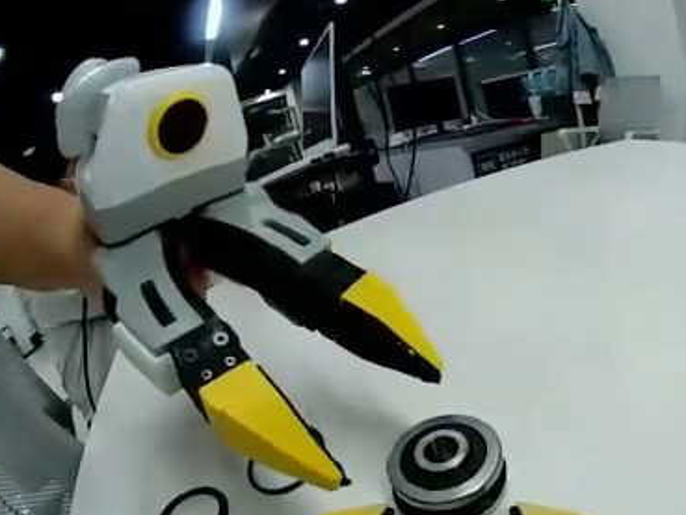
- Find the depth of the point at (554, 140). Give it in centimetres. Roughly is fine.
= 196
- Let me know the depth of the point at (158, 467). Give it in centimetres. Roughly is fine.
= 19
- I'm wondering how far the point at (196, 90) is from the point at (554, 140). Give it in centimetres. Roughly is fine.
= 228
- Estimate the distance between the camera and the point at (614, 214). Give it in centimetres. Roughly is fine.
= 33
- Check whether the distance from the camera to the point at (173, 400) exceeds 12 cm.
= Yep.
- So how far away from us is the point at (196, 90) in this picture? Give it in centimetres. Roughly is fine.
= 14
